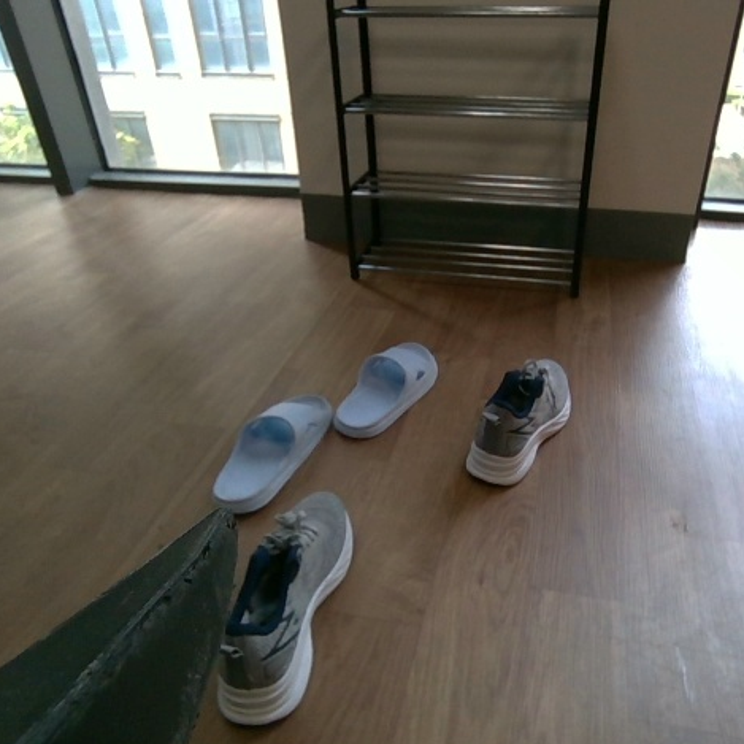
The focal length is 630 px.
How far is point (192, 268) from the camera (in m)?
1.50
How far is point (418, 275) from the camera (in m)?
1.45
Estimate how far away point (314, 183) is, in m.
1.52
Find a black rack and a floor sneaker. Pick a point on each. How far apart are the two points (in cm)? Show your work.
Black rack: pixel (487, 260), depth ~ 151.6 cm
Floor sneaker: pixel (300, 562), depth ~ 62.5 cm
Offset in the image plane ~ 53.6 cm
Depth offset = 151.6 - 62.5 = 89.1 cm
Distance = sqrt(offset in the image plane**2 + depth offset**2) = sqrt(53.6**2 + 89.1**2) = 104.0 cm
